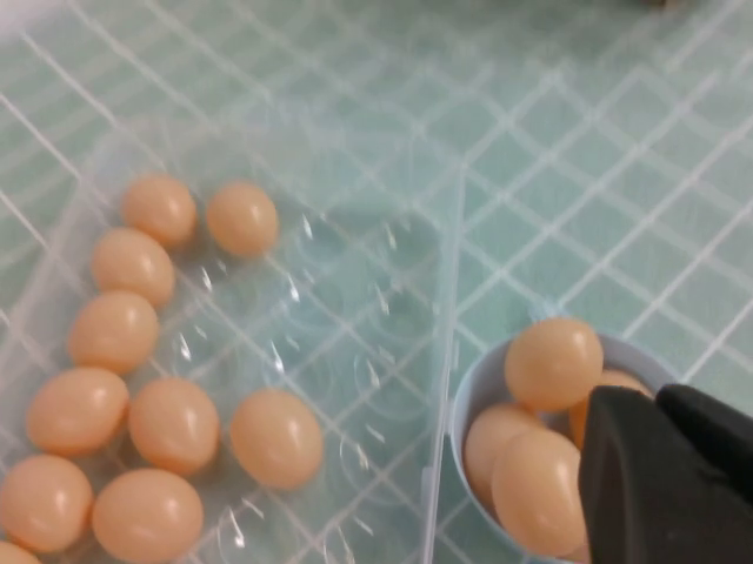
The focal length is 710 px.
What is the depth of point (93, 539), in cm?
33.6
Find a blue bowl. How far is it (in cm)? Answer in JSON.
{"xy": [482, 388], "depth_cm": 35.7}
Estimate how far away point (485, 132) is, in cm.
51.5
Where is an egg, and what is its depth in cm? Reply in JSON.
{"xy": [147, 516], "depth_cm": 32.4}
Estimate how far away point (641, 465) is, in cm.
8.7
